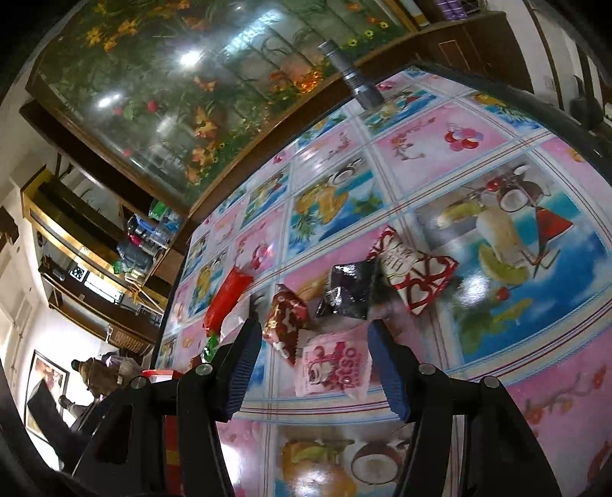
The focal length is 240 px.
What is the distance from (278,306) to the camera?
0.180 meters

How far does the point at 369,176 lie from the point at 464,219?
132 mm

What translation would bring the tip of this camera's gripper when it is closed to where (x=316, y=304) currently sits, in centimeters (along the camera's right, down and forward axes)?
(0.2, -0.1, 7.2)

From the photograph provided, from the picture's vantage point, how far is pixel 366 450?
0.107 m

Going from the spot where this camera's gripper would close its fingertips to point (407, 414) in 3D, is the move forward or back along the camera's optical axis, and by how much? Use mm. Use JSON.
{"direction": "back", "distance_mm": 71}

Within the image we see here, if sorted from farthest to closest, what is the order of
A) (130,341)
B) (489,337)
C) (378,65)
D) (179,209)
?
(130,341), (179,209), (378,65), (489,337)

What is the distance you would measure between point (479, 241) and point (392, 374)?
0.366 feet

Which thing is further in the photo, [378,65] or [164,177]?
[164,177]

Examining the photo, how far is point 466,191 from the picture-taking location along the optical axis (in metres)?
0.151

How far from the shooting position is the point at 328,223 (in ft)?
0.824

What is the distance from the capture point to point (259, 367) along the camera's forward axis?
0.682 feet

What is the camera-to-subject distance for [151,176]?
48.45 inches

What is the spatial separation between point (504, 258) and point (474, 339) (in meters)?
0.055

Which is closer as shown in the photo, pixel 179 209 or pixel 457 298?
pixel 457 298

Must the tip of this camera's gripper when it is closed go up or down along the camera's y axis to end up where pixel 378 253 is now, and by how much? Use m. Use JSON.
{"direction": "up", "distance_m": 0.043}

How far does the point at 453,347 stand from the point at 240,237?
37.6cm

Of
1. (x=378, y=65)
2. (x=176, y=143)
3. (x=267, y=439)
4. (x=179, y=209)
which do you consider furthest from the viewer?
(x=179, y=209)

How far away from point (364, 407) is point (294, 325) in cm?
8.2

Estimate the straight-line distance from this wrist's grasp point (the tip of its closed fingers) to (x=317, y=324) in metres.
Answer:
0.059

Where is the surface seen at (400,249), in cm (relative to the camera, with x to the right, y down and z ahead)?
(5.7, -0.9, 14.6)

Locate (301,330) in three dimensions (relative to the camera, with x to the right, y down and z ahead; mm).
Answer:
(-9, 53, 180)

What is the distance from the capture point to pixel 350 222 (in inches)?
8.98

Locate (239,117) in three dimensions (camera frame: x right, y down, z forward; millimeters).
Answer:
(-401, -801, 1074)

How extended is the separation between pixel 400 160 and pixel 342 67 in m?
0.236

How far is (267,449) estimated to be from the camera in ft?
0.485

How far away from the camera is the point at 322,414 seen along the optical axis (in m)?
0.141
